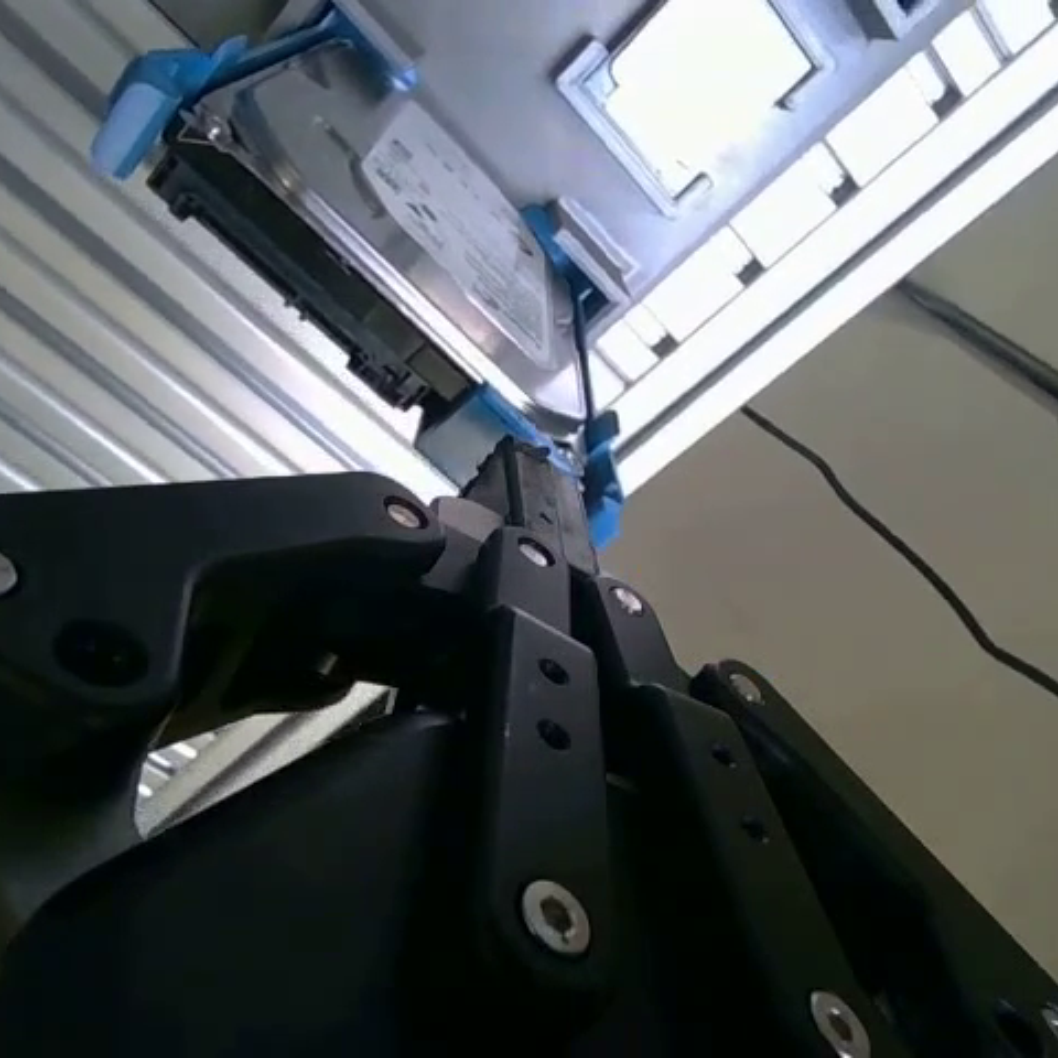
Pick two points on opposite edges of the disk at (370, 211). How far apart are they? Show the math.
Physical span ≈ 8.8 cm
Endpoints: (258, 75), (542, 418)
Span in pixels = √((542 - 258)² + (418 - 75)²) = 445 px
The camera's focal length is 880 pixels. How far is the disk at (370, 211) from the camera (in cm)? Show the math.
Distance = focal length × physical span / span in pixels = 880 × 8.8 / 445 = 17.4 cm
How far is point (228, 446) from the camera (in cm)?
35.2
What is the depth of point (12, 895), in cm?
6.2
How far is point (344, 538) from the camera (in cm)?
10.0
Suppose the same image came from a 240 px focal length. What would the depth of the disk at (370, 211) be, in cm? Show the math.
Distance = focal length × physical span / span in pixels = 240 × 8.8 / 445 = 4.7 cm
